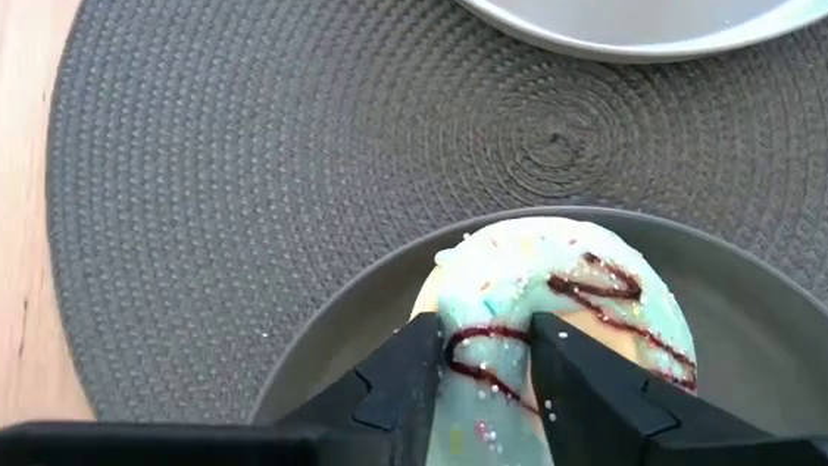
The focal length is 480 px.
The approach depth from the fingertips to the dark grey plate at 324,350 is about 4.1 cm.
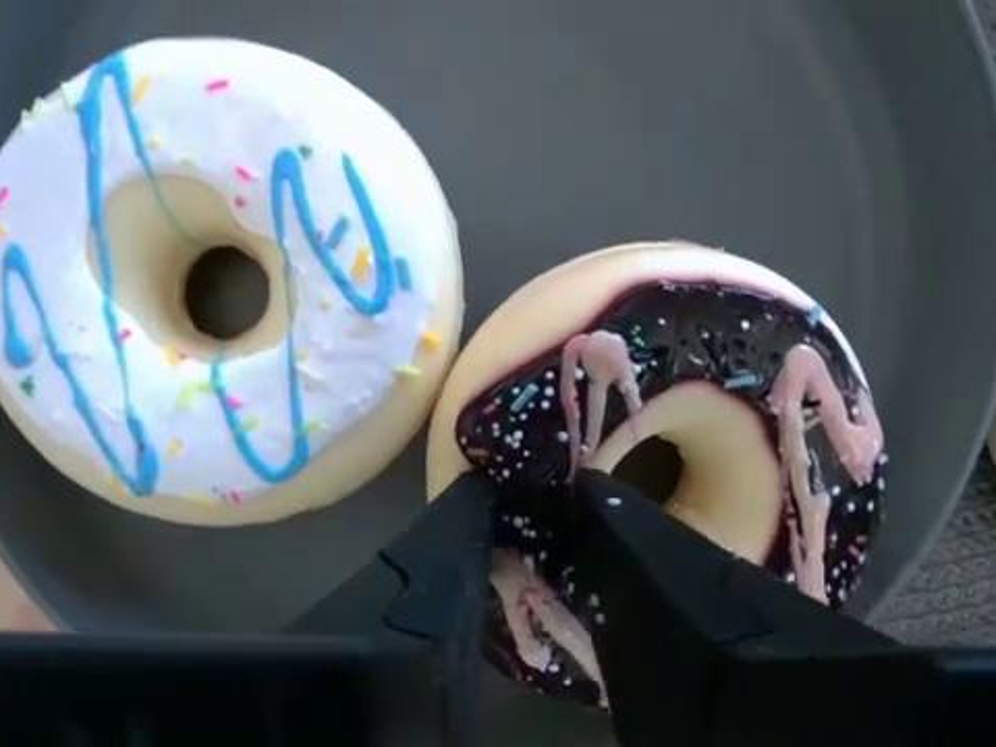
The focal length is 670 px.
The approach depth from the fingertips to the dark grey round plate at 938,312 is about 4.0 cm.
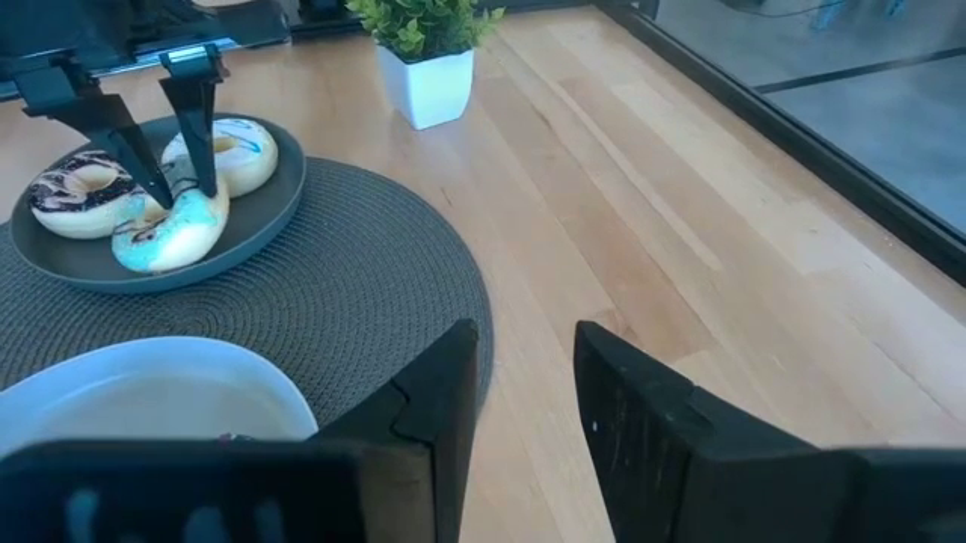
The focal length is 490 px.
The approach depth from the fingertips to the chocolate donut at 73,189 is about 24.4 cm.
